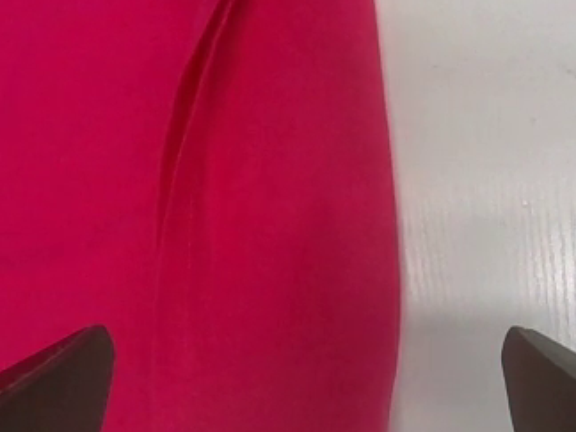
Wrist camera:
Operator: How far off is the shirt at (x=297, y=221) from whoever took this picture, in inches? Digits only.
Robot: 11.5
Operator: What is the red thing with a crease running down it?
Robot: It is a piece of soft red fabric, possibly a garment such as a shirt.
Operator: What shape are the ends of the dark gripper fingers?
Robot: Rounded, blunt tips
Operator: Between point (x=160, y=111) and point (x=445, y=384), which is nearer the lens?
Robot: point (x=445, y=384)
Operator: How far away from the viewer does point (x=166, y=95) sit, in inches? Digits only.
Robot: 12.4
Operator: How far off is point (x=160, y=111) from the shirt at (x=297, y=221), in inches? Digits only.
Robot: 3.2
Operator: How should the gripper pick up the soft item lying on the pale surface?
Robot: Pinch a raised fold or the edge of the cloth gently and lift it slowly so it doesn't slip or bunch up.
